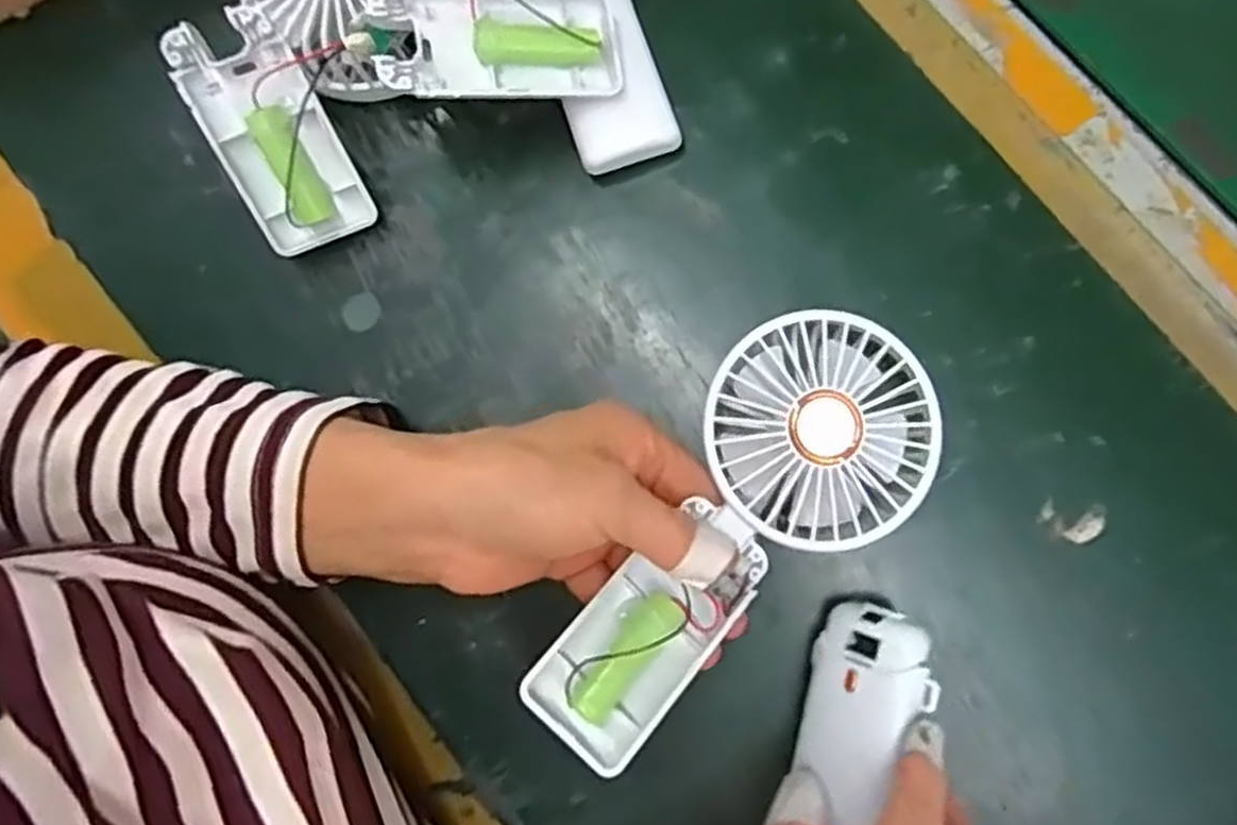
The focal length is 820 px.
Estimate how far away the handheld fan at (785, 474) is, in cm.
30.2
